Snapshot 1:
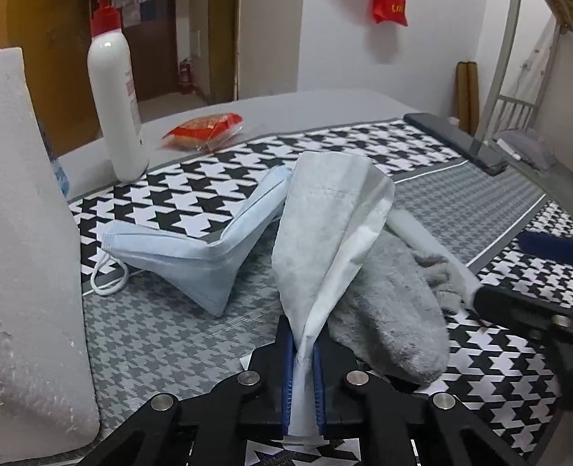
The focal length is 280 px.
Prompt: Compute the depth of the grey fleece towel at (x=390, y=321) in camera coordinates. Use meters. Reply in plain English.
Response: The grey fleece towel at (x=390, y=321) is at a depth of 0.116 m.

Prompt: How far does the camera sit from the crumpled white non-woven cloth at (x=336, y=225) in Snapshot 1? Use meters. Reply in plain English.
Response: The camera depth at the crumpled white non-woven cloth at (x=336, y=225) in Snapshot 1 is 0.095 m.

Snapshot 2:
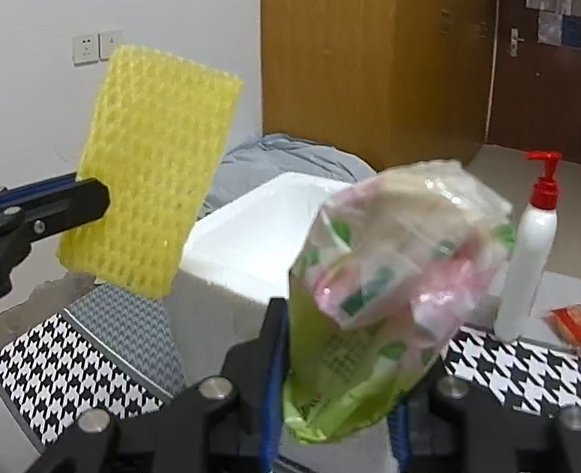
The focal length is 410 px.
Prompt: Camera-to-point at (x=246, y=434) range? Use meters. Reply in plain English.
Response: The range from the camera to the point at (x=246, y=434) is 0.072 m.

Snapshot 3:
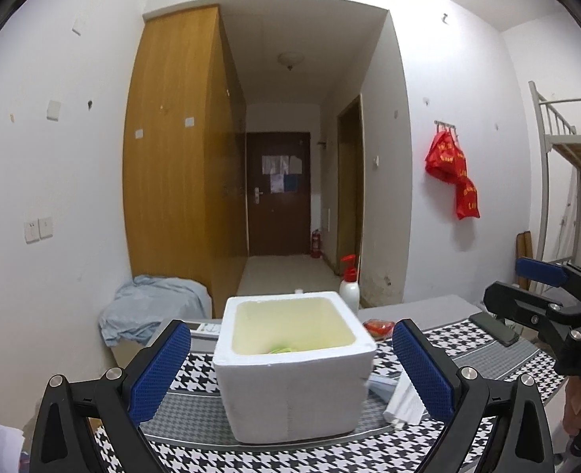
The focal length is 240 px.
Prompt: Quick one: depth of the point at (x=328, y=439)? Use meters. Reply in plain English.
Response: From the lens, the point at (x=328, y=439) is about 0.251 m away.

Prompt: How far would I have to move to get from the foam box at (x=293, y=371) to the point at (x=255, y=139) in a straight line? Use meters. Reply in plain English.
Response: The foam box at (x=293, y=371) and the point at (x=255, y=139) sit about 3.953 m from each other.

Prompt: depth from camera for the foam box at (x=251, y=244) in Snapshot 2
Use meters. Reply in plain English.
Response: The camera depth at the foam box at (x=251, y=244) in Snapshot 2 is 0.326 m.

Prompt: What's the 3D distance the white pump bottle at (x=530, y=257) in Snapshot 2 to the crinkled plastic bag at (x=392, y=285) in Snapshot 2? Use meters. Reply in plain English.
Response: The 3D distance between the white pump bottle at (x=530, y=257) in Snapshot 2 and the crinkled plastic bag at (x=392, y=285) in Snapshot 2 comes to 0.331 m.

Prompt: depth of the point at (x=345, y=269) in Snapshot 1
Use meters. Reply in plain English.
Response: As far as I can tell, the point at (x=345, y=269) in Snapshot 1 is 0.101 m from the camera.

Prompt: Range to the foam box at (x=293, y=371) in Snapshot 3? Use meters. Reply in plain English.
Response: The distance between the lens and the foam box at (x=293, y=371) in Snapshot 3 is 0.220 m.

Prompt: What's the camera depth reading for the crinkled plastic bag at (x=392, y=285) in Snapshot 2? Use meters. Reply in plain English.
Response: Along the camera's viewing axis, the crinkled plastic bag at (x=392, y=285) in Snapshot 2 is 0.068 m out.

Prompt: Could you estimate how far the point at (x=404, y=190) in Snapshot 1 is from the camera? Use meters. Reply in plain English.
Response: Relative to the camera, the point at (x=404, y=190) in Snapshot 1 sits at a depth of 0.239 m.

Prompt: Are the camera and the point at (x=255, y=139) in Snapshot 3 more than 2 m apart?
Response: yep

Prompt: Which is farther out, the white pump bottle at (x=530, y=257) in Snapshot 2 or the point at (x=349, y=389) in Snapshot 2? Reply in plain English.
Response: Of the white pump bottle at (x=530, y=257) in Snapshot 2 and the point at (x=349, y=389) in Snapshot 2, the one farther from the camera is the white pump bottle at (x=530, y=257) in Snapshot 2.

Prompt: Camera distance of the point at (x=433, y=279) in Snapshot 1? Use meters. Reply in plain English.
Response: The point at (x=433, y=279) in Snapshot 1 lies at roughly 0.142 m from the camera.

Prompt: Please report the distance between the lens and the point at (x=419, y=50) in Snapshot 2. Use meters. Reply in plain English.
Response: The point at (x=419, y=50) in Snapshot 2 appears at a camera distance of 1.487 m.

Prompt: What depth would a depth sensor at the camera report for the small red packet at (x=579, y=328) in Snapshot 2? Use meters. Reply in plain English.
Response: Relative to the camera, the small red packet at (x=579, y=328) in Snapshot 2 sits at a depth of 0.349 m.

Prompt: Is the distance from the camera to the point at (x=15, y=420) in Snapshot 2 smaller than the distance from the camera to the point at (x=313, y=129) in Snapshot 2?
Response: yep

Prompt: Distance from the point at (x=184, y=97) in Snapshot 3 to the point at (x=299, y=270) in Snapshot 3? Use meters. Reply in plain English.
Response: A straight line from the point at (x=299, y=270) in Snapshot 3 to the point at (x=184, y=97) in Snapshot 3 would be 2.609 m long.

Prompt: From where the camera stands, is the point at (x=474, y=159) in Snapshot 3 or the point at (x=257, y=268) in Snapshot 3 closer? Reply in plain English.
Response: Looking at the point at (x=474, y=159) in Snapshot 3 and the point at (x=257, y=268) in Snapshot 3, what sits nearer the lens is the point at (x=474, y=159) in Snapshot 3.

